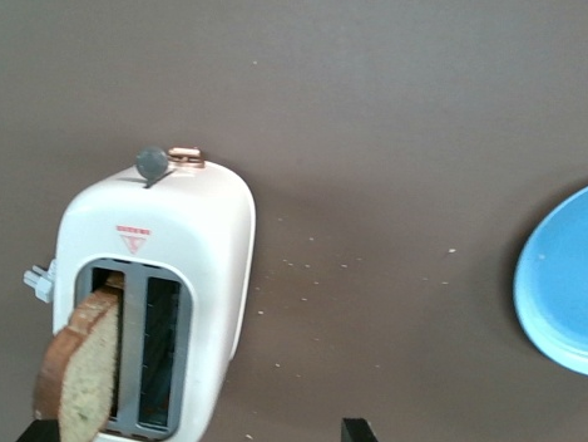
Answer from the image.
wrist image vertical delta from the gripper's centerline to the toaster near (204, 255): Up 4 centimeters.
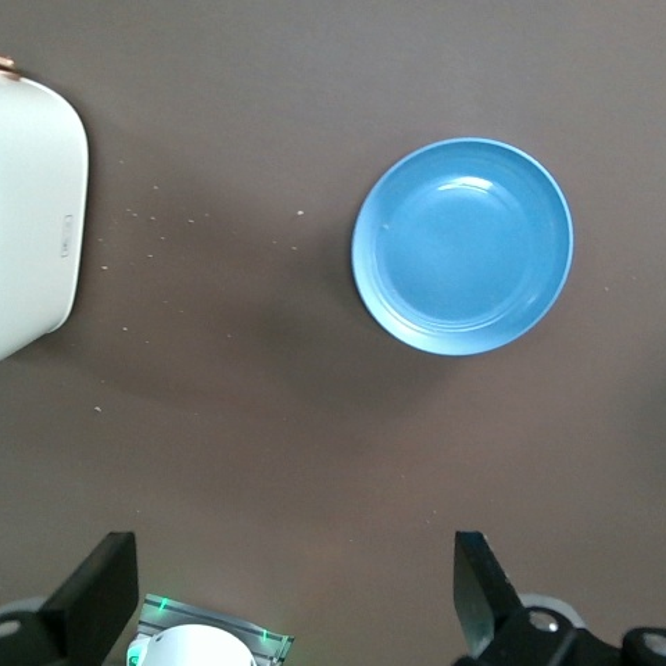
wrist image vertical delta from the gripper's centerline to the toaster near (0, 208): Up 13 centimeters.
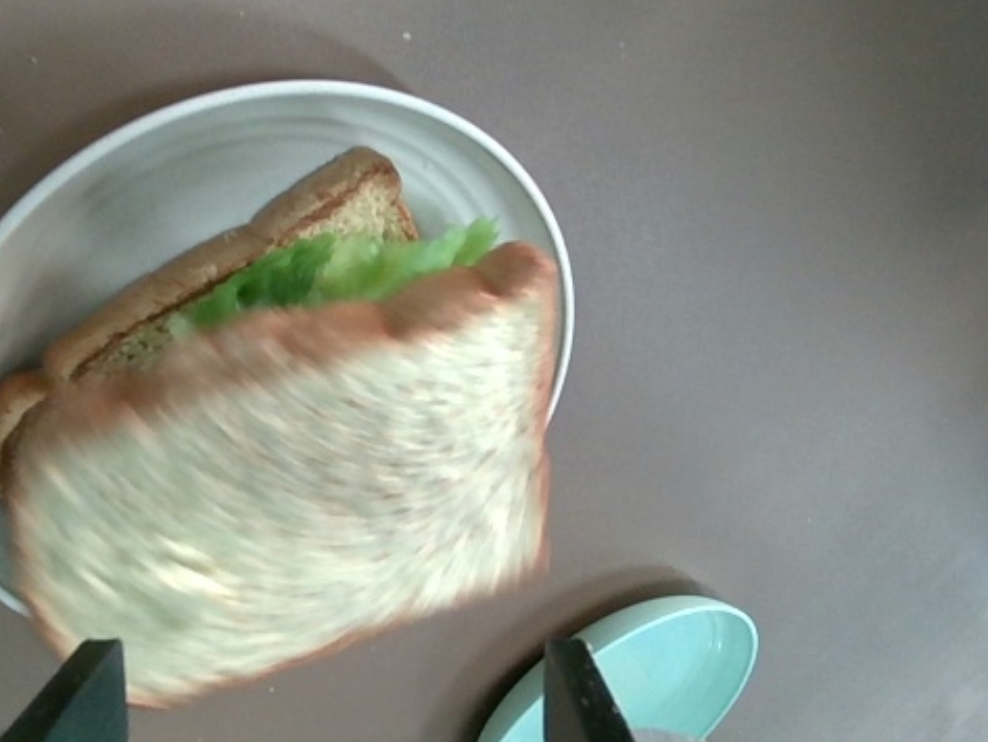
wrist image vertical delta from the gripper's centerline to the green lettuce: Up 8 centimeters.
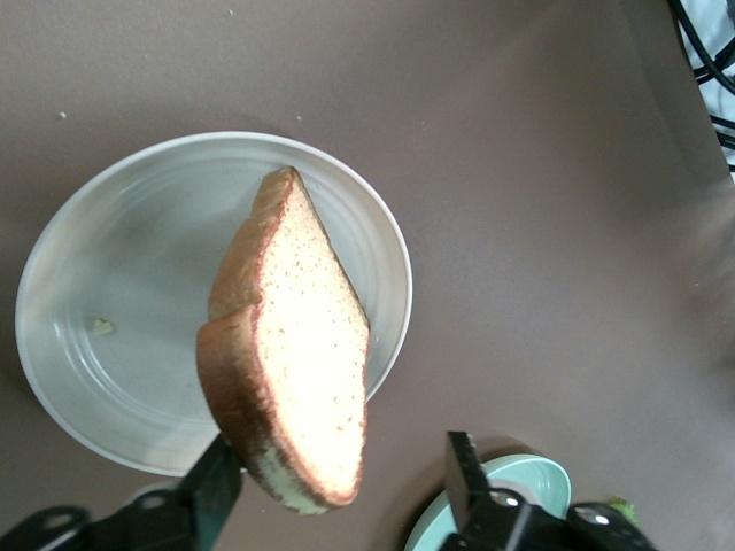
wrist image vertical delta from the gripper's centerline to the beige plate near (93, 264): Up 7 centimeters.
